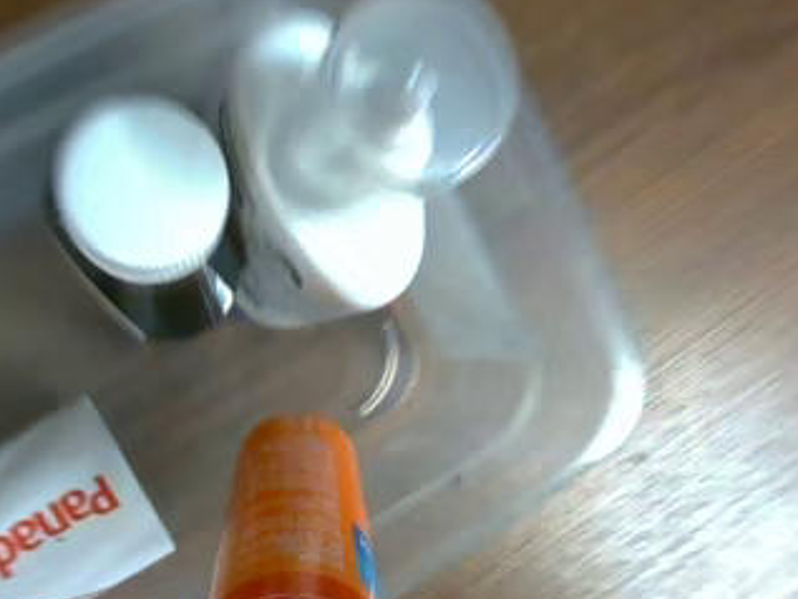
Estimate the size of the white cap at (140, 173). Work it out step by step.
Real size ≈ 3.2 cm
Endpoints: (140, 96), (140, 283)
Apparent size = 283 - 96 = 187 px
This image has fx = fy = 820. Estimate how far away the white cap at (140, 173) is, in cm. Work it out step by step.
Distance = focal length * real size / apparent size = 820 * 3.2 / 187 = 14.0 cm
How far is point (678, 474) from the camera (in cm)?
30.3
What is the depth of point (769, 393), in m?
0.308
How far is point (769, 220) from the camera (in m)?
0.302
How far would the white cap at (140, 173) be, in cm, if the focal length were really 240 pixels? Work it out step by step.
Distance = focal length * real size / apparent size = 240 * 3.2 / 187 = 4.1 cm
